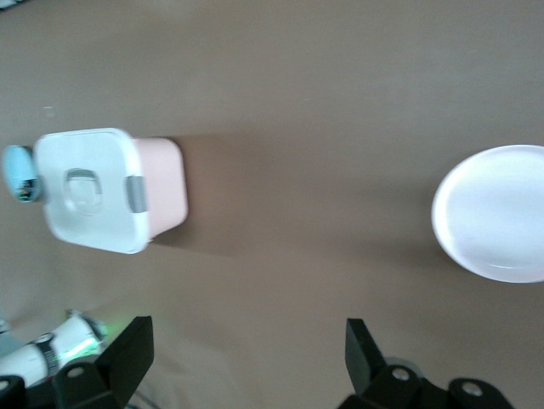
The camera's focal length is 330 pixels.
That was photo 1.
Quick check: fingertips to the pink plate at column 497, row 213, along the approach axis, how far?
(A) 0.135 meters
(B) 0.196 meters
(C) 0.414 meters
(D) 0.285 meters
(D) 0.285 meters

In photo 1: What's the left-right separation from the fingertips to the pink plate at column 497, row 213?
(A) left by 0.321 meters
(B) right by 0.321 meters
(B) right by 0.321 meters

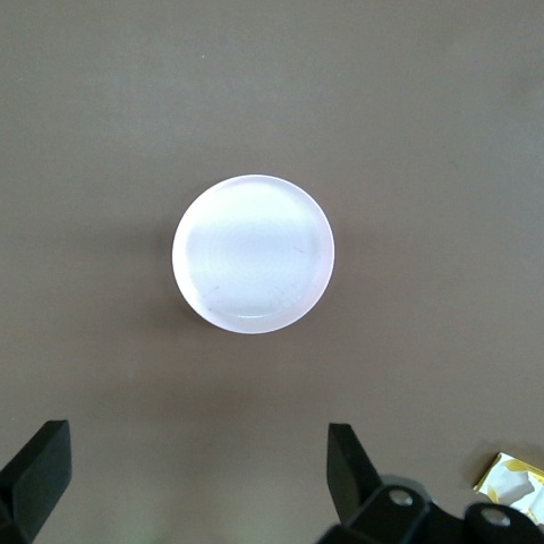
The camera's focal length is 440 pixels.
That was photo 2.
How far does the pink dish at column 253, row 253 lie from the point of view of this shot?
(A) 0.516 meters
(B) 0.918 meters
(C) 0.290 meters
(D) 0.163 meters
(A) 0.516 meters

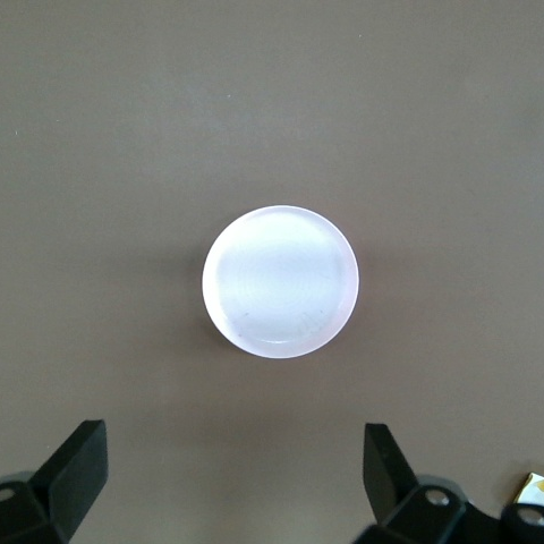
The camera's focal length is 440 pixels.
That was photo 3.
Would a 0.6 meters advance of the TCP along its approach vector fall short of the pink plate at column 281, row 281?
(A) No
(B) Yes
(A) No

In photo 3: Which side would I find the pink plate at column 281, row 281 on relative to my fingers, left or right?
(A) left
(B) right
(B) right

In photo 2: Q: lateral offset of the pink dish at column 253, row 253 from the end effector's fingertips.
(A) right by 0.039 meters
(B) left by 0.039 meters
(A) right by 0.039 meters

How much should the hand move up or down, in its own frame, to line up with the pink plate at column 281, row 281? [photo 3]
up by 0.007 meters

